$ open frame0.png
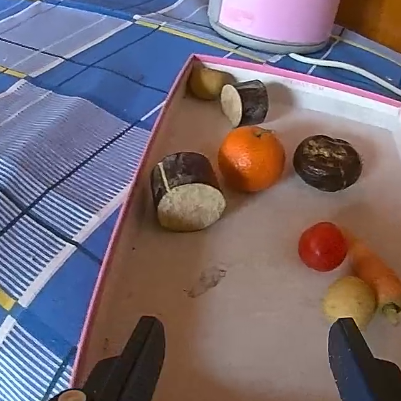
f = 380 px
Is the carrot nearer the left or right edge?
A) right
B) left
A) right
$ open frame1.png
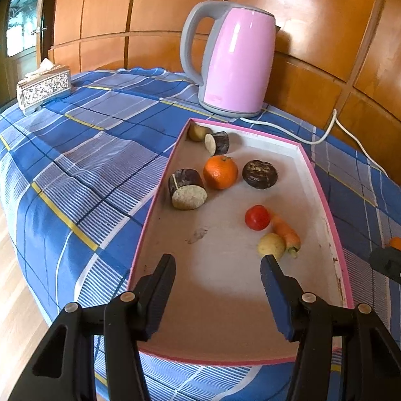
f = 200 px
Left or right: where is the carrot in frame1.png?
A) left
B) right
B) right
